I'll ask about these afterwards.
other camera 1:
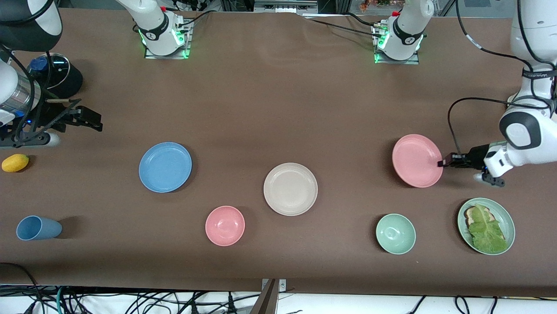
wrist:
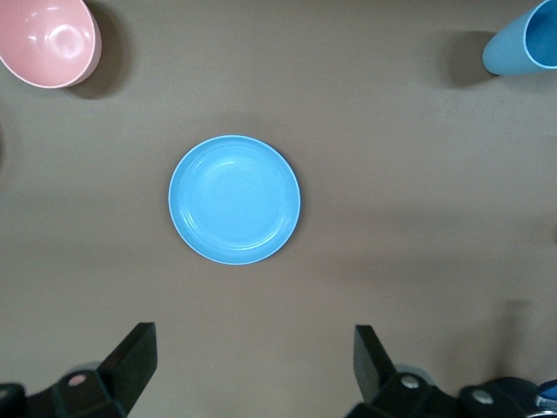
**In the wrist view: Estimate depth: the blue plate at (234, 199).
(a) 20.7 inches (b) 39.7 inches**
a

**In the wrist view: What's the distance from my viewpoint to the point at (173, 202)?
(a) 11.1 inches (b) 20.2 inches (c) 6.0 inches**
b

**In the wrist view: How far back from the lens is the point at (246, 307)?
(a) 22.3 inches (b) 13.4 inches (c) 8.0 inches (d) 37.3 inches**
a

